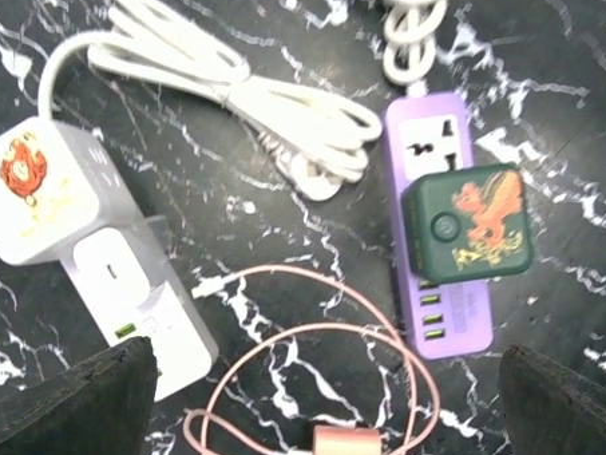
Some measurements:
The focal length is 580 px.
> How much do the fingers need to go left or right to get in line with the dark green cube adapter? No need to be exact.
Right by 3 inches.
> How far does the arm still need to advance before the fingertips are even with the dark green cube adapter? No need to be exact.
~5 inches.
